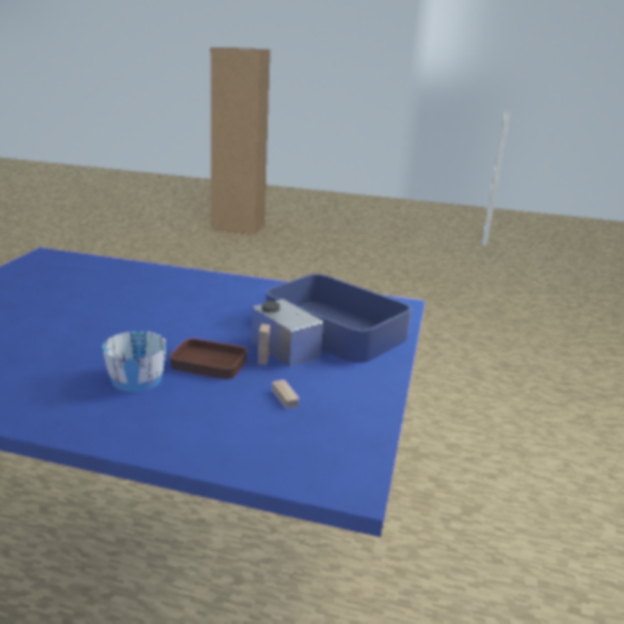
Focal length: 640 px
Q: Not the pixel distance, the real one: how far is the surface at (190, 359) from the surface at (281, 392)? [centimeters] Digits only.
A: 21.0
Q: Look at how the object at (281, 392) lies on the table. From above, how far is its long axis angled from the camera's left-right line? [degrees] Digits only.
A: 65
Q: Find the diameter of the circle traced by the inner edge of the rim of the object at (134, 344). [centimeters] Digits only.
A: 10.4
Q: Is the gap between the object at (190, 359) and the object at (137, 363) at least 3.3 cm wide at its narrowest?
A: No
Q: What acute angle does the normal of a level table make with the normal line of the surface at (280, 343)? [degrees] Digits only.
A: 90
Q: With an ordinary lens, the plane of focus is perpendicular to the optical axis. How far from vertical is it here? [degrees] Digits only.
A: 24
